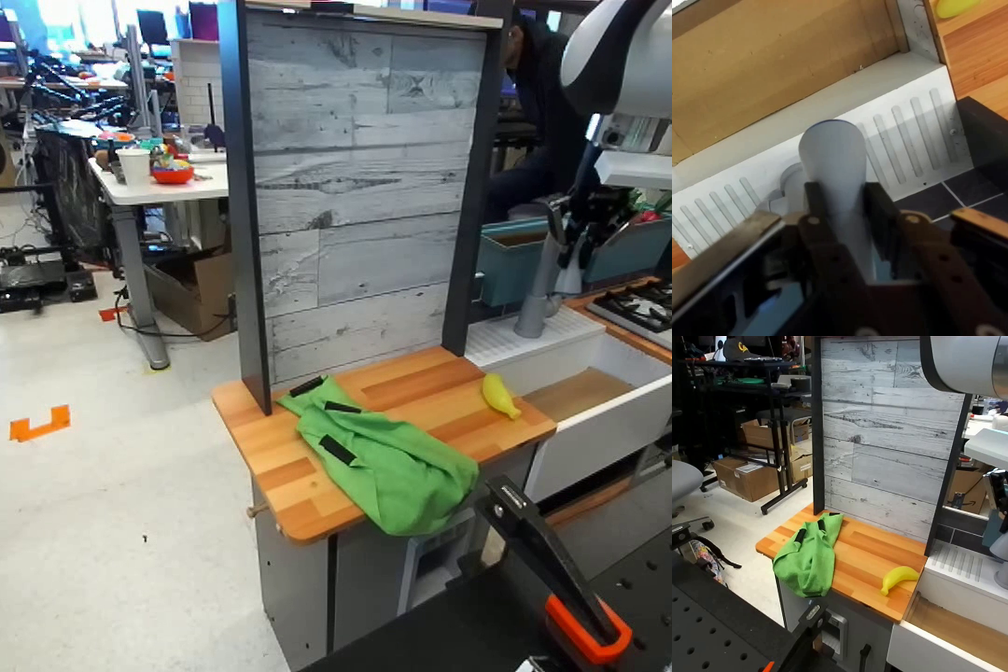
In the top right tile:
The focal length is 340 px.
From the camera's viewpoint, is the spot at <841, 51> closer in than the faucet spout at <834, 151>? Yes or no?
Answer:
no
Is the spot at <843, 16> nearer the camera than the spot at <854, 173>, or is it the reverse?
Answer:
The closer one is the spot at <854, 173>.
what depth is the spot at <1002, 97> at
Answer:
Depth: 34.4 cm.
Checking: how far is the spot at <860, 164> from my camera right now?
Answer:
Looks like 17.5 cm.
